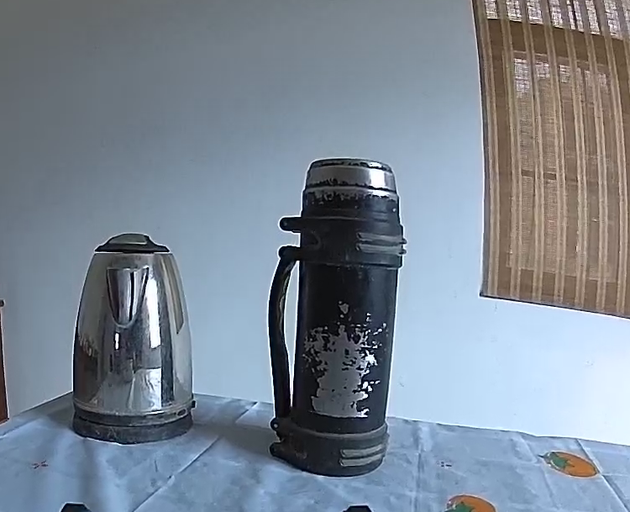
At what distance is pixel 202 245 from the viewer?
1978mm

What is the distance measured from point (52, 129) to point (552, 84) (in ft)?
6.92

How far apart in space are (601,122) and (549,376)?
3.132 ft

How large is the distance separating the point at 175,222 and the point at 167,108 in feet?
1.59

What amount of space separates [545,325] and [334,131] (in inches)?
39.71

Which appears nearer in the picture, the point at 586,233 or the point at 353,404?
the point at 353,404

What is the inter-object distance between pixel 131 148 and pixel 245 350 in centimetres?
96.8

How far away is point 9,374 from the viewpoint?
221.3 centimetres

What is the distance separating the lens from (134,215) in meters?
2.05

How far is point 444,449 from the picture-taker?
0.61 m

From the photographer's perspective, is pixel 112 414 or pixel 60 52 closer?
pixel 112 414

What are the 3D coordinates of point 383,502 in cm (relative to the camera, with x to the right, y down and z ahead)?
(7.4, 23.2, 45.6)

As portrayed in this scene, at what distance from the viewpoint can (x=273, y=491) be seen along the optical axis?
1.515ft

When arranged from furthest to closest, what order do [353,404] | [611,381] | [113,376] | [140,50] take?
1. [140,50]
2. [611,381]
3. [113,376]
4. [353,404]

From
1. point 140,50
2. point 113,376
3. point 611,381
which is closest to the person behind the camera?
point 113,376

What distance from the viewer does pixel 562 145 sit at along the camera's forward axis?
5.655 feet

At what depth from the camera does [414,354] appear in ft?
5.90

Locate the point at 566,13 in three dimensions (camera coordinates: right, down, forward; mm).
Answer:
(1014, -1002, 1706)

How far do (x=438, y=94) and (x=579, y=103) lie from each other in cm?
54.3

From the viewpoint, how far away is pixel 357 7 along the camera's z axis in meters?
1.85

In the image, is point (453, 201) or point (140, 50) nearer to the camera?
point (453, 201)

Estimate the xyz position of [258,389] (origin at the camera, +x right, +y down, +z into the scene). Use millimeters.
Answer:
(-214, 510, 1920)

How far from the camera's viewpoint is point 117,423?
556mm
